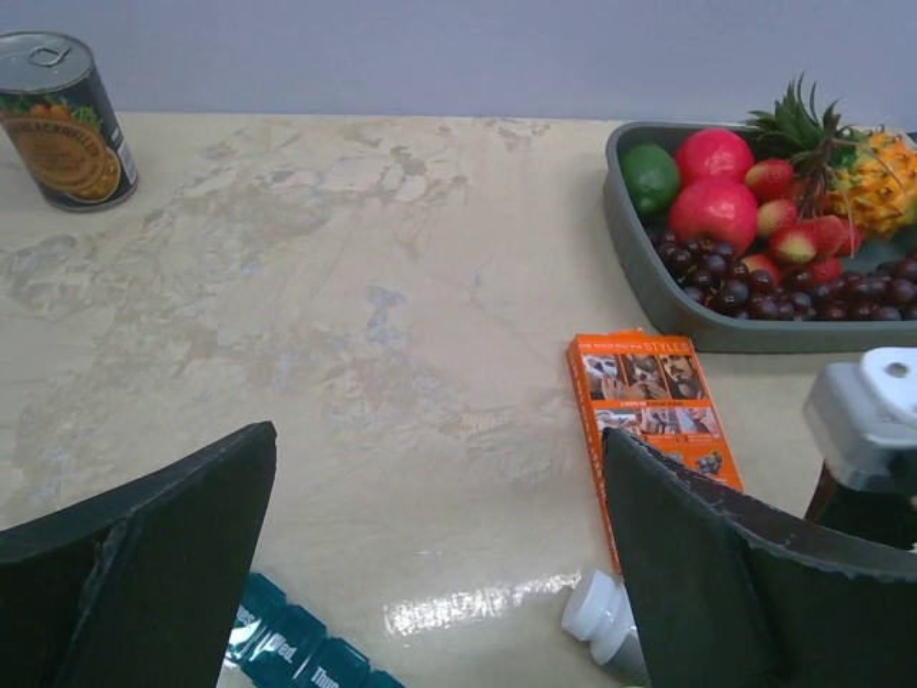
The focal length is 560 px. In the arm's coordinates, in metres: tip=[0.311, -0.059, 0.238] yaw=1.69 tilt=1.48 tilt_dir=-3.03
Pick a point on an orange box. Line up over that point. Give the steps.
Orange box: at (638, 383)
Spot straight below the gripper: (399, 613)
Offset right in the image ≈ 0.167 m
Offset up in the image ≈ 0.157 m
Image right, in the arm's axes = (cos(yaw), sin(yaw)) = (cos(1.69), sin(1.69)) = (-0.119, 0.993)
Image up, in the arm's axes = (-sin(yaw), cos(yaw)) = (-0.993, -0.119)
Move = offset right * image right + offset up * image up = 0.167 * (-0.119, 0.993) + 0.157 * (-0.993, -0.119) = (-0.176, 0.147) m
Target = tip + move = (0.311, -0.059) + (-0.176, 0.147) = (0.135, 0.088) m
Distance to move = sqrt((-0.176)^2 + 0.147^2) = 0.229 m
Lined up to begin with (within 0.02 m)? 0.229 >= 0.02, so no
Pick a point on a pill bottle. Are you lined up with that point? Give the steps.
Pill bottle: at (596, 619)
Spot straight below the gripper: (399, 613)
Offset right in the image ≈ 0.107 m
Offset up in the image ≈ -0.009 m
Image right, in the arm's axes = (cos(yaw), sin(yaw)) = (cos(1.69), sin(1.69)) = (-0.119, 0.993)
Image up, in the arm's axes = (-sin(yaw), cos(yaw)) = (-0.993, -0.119)
Move = offset right * image right + offset up * image up = 0.107 * (-0.119, 0.993) + (-0.009) * (-0.993, -0.119) = (-0.004, 0.107) m
Target = tip + move = (0.311, -0.059) + (-0.004, 0.107) = (0.307, 0.048) m
Distance to move = sqrt((-0.004)^2 + 0.107^2) = 0.107 m
Lined up (within 0.02 m)? 0.107 >= 0.02, so no
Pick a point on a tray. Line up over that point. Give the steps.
Tray: at (674, 314)
Spot straight below the gripper: (399, 613)
Offset right in the image ≈ 0.202 m
Offset up in the image ≈ 0.215 m
Image right, in the arm's axes = (cos(yaw), sin(yaw)) = (cos(1.69), sin(1.69)) = (-0.119, 0.993)
Image up, in the arm's axes = (-sin(yaw), cos(yaw)) = (-0.993, -0.119)
Move = offset right * image right + offset up * image up = 0.202 * (-0.119, 0.993) + 0.215 * (-0.993, -0.119) = (-0.238, 0.175) m
Target = tip + move = (0.311, -0.059) + (-0.238, 0.175) = (0.073, 0.116) m
Distance to move = sqrt((-0.238)^2 + 0.175^2) = 0.295 m
Lined up to begin with (within 0.02 m)? 0.295 >= 0.02, so no
